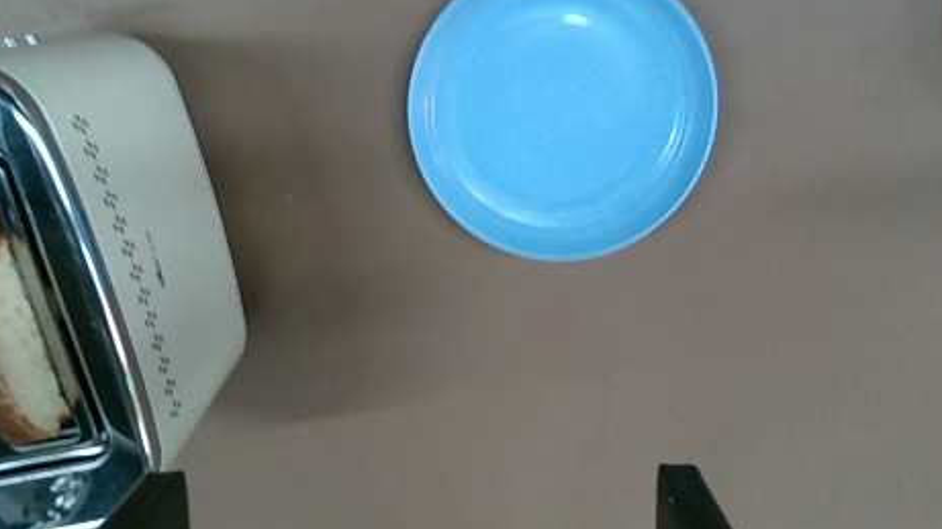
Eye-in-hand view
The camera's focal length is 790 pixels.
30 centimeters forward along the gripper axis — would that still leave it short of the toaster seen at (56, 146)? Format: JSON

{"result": false}

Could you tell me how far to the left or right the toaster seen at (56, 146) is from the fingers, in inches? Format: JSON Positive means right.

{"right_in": -7.3}

